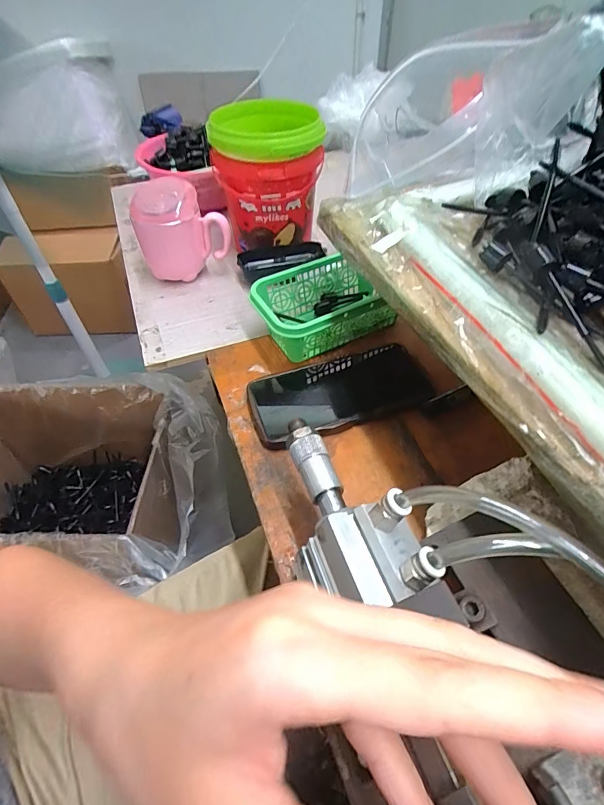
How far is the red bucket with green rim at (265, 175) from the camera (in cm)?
51.6
